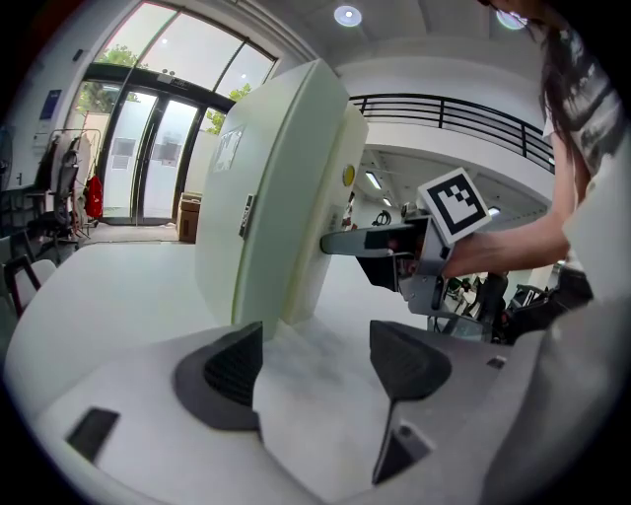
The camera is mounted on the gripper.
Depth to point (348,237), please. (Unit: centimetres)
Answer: I'd estimate 15.3 centimetres.
